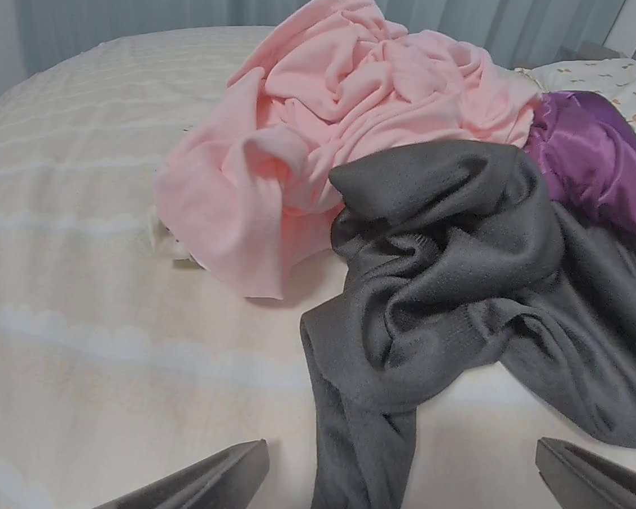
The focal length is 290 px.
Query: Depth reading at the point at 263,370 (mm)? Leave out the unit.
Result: 118
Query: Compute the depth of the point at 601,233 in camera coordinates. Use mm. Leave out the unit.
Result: 140
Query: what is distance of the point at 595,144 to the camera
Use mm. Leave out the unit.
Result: 130
